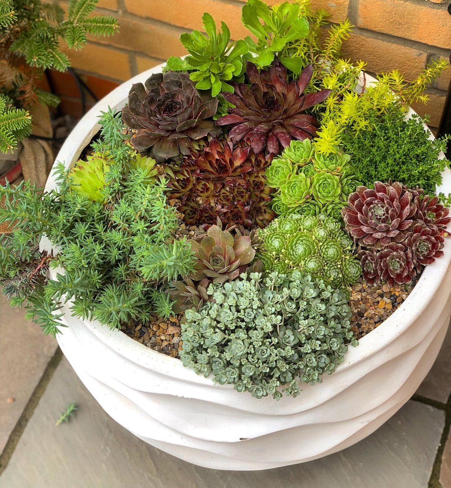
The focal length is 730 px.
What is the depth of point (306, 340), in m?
0.772
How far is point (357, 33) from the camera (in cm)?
100.6
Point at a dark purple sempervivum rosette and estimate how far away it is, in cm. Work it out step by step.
Location: (271, 108)
Edge pixels: (219, 125), (329, 90)
Span in the image = √((329 - 219)² + (125 - 90)²) = 115 px
Physical span ≈ 14.0 cm
Distance = focal length × physical span / span in the image = 730 × 14.0 / 115 = 88.9 cm
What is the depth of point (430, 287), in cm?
79.8
